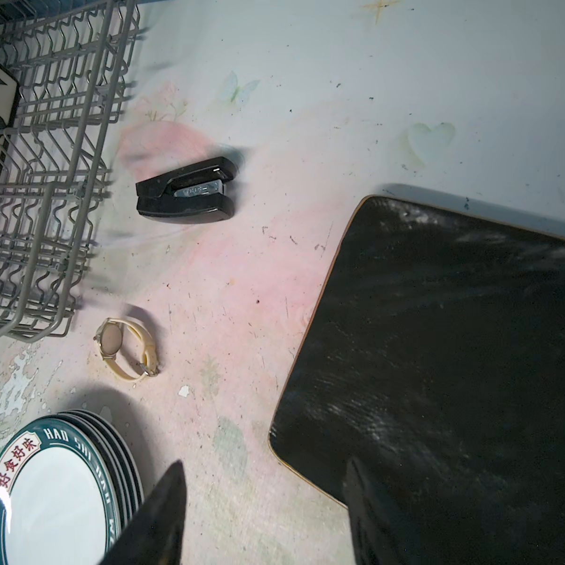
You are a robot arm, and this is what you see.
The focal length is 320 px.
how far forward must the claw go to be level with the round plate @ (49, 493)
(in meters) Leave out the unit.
0.130

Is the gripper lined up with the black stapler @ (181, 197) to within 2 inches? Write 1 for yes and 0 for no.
0

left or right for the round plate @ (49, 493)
left

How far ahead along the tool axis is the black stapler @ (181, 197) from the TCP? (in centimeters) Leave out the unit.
24.5

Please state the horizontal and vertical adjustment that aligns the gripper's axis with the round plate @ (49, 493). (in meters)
left: 0.206; down: 0.212

